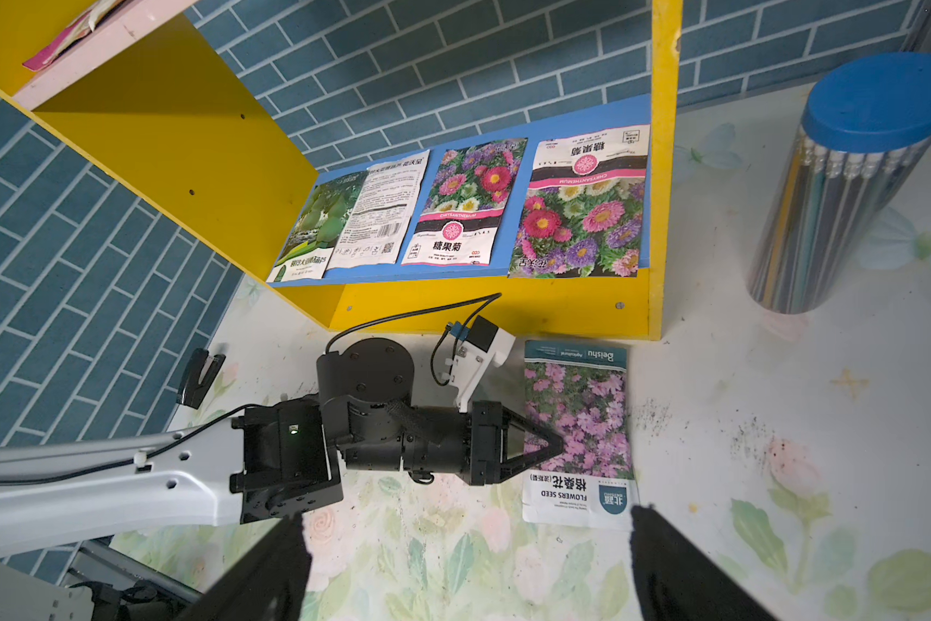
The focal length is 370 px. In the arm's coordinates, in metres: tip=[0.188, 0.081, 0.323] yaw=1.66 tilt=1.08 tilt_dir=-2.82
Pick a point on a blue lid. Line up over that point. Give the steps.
Blue lid: at (886, 99)
Where the gripper would land: (595, 557)
Offset right in the picture ~ 0.227 m
Offset up in the picture ~ 0.214 m
Picture right, in the arm's axes = (cos(yaw), sin(yaw)) = (cos(1.66), sin(1.66)) = (-0.089, 0.996)
Picture up, in the arm's axes = (-sin(yaw), cos(yaw)) = (-0.996, -0.089)
Move = offset right * picture right + offset up * picture up = 0.227 * (-0.089, 0.996) + 0.214 * (-0.996, -0.089) = (-0.233, 0.207) m
New position = tip + move = (0.188, 0.081) + (-0.233, 0.207) = (-0.045, 0.288) m
Distance to move = sqrt((-0.233)**2 + 0.207**2) = 0.312 m
Lined up before the move (within 0.02 m)? 0.312 >= 0.02, so no
